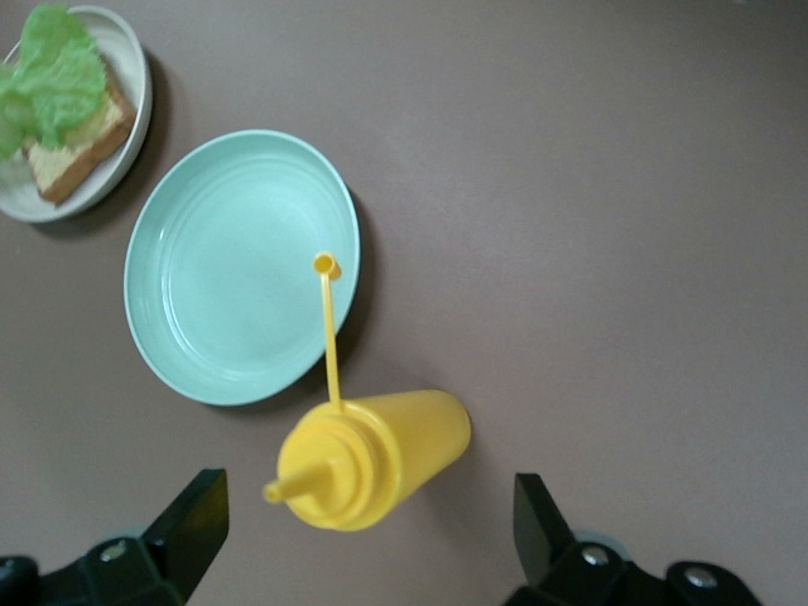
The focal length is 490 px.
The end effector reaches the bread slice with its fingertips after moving 291 millimeters to the left, 147 millimeters up and 282 millimeters forward.
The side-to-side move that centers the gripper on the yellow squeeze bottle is 7 millimeters to the left.
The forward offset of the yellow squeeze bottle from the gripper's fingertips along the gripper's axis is 6 millimeters.
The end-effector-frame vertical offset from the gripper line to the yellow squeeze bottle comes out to 6 millimeters up.
